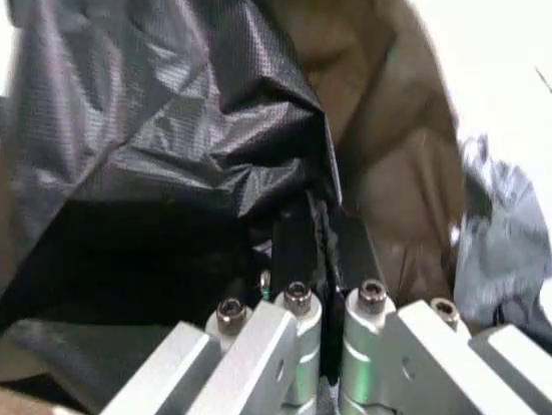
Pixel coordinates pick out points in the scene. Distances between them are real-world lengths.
Prompt: Please determine how far apart the point at (463, 8) and the point at (529, 95) are.
Response: 148 mm.

Prompt: What is the depth value of the point at (463, 8)?
Response: 503 mm.

Prompt: How far away does the point at (493, 286) sit from the point where this was shot?
Response: 201 mm.

Prompt: Determine whether the point at (447, 2) or the point at (529, 95) is closer to the camera.
Response: The point at (529, 95).

Prompt: Estimate how far from the lens the point at (478, 295) is.
Response: 204 mm.

